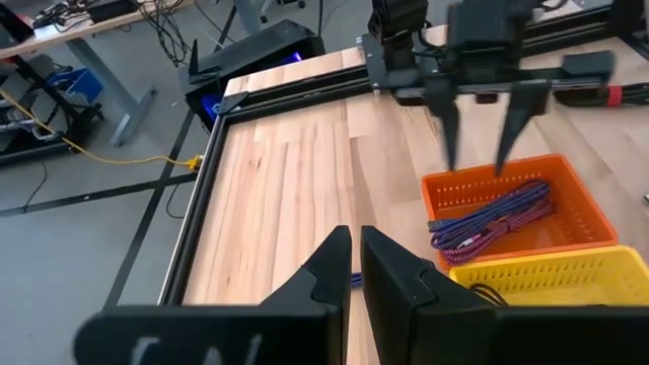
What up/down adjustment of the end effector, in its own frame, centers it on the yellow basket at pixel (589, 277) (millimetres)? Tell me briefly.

Should be 132 millimeters down.

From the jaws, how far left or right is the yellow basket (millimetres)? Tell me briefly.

Looks like 238 millimeters right.

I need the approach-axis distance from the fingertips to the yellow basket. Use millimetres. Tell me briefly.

The yellow basket is 164 millimeters ahead.

